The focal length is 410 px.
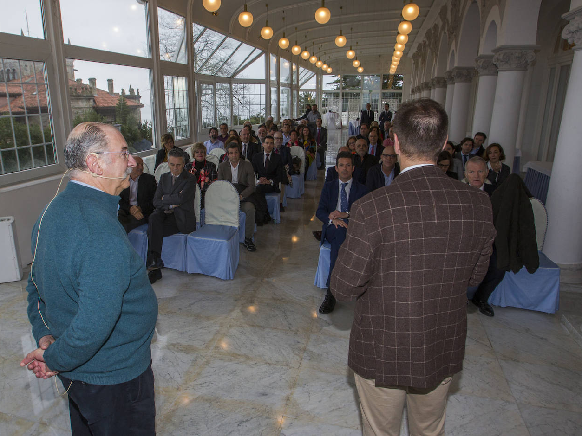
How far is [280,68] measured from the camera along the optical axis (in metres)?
19.5

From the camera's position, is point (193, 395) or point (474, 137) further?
point (474, 137)

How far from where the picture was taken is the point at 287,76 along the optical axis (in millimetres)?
21643

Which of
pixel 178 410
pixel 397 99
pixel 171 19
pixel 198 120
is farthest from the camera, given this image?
pixel 397 99

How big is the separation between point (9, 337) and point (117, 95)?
519cm

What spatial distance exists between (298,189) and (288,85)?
1434 cm

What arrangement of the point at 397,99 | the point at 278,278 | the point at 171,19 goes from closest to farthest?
1. the point at 278,278
2. the point at 171,19
3. the point at 397,99

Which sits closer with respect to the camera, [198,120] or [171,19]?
[171,19]

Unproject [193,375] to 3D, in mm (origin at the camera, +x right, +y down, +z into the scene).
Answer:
(-734, 1190, 3054)

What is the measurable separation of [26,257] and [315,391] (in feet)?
13.5

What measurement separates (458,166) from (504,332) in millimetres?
3433

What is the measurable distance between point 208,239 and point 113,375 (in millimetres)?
3172

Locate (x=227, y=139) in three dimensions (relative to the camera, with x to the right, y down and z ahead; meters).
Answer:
(-1.26, -1.56, 8.03)

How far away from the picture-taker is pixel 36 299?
5.59 ft

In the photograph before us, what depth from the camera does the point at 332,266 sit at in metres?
4.14

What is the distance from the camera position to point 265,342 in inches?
139

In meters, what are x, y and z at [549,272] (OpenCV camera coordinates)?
(2.52, 0.54, 3.94)

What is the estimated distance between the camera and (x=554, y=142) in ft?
32.2

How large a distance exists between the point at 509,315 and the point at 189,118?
28.2 feet

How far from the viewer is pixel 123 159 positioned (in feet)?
4.99

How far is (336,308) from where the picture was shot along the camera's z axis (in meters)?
4.14

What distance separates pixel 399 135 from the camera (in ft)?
4.92
